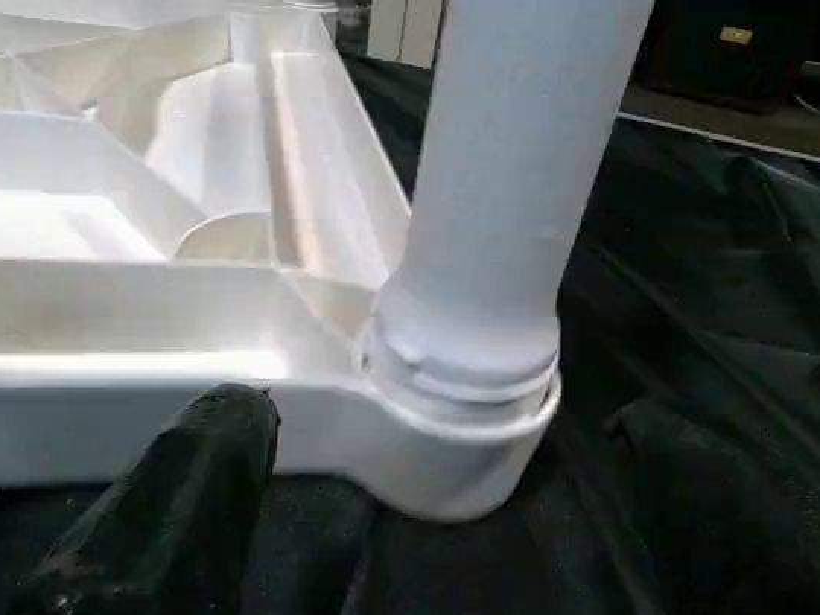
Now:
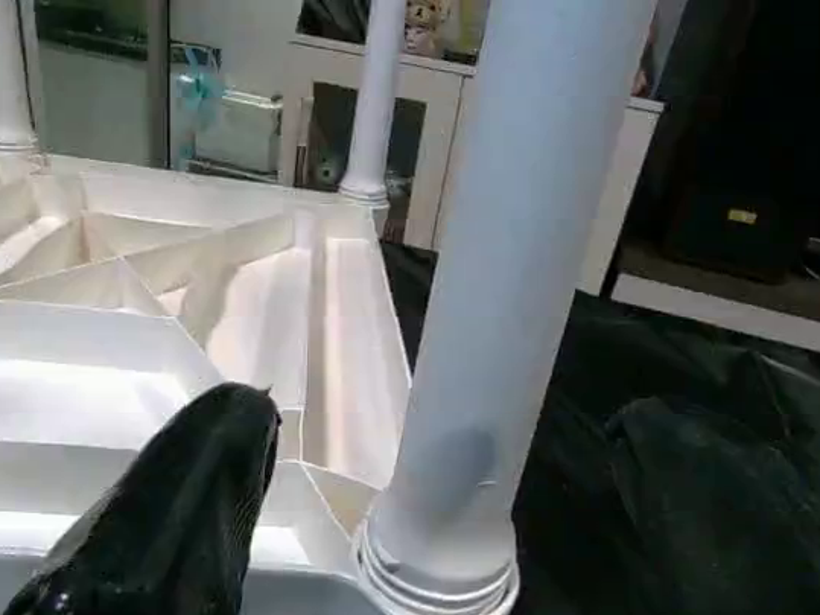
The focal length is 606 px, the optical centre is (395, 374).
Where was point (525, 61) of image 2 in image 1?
out of view
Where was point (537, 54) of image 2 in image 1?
out of view
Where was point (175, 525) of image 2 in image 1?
on the gripper
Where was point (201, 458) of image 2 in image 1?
on the gripper
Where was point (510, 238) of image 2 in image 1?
out of view
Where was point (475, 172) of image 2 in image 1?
out of view
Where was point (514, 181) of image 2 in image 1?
out of view
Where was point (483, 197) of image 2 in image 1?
out of view
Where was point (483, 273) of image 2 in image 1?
out of view
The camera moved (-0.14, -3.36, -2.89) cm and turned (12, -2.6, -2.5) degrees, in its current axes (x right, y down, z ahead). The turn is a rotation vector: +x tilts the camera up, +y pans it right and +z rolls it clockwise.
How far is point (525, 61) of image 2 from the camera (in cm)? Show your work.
Match in image 1: out of view, so can't triangulate
Depth by eye: about 13.8 cm
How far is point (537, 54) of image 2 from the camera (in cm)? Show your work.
Match in image 1: out of view, so can't triangulate
Depth by eye: about 13.7 cm
